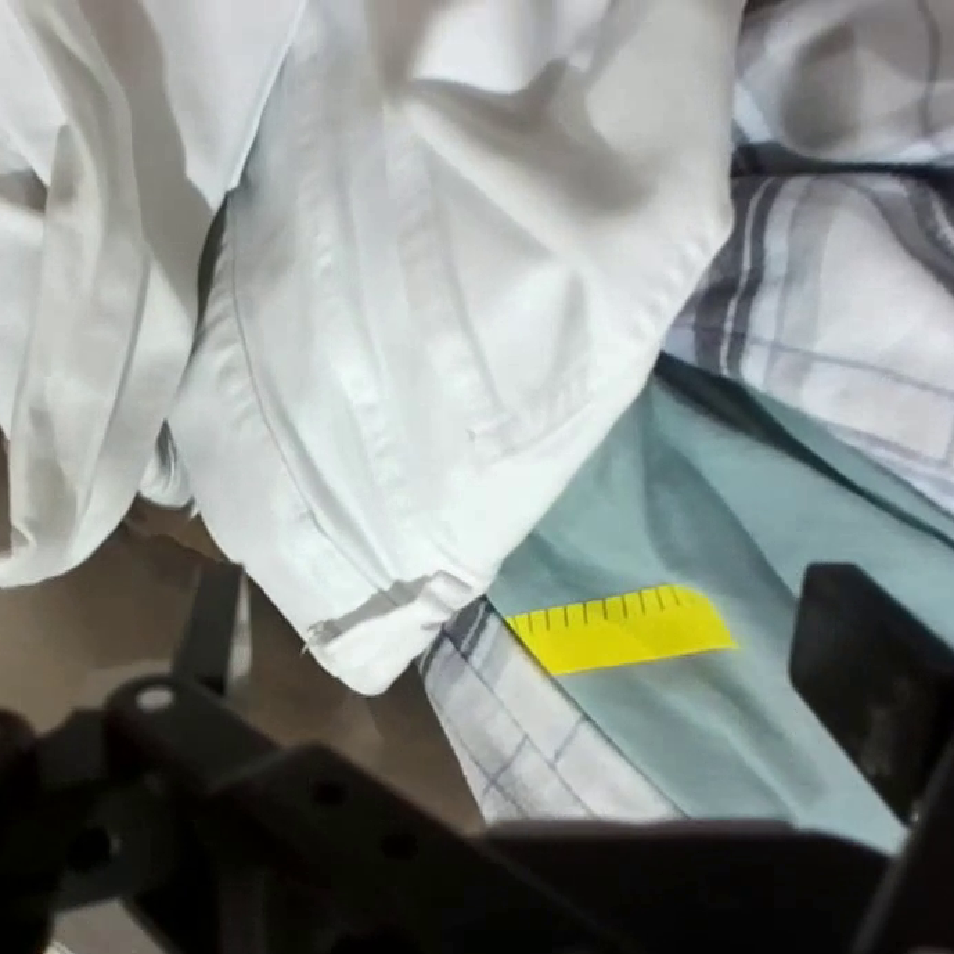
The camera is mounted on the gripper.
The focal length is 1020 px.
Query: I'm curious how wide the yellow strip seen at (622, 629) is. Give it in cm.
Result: approximately 1.9 centimetres
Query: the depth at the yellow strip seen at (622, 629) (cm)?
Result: approximately 26.9 centimetres
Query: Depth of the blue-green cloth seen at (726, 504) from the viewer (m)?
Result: approximately 0.247 metres
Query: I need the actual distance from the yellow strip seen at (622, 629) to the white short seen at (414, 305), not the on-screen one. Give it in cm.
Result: approximately 10.1 centimetres
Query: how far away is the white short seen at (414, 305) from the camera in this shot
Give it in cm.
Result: approximately 25.4 centimetres
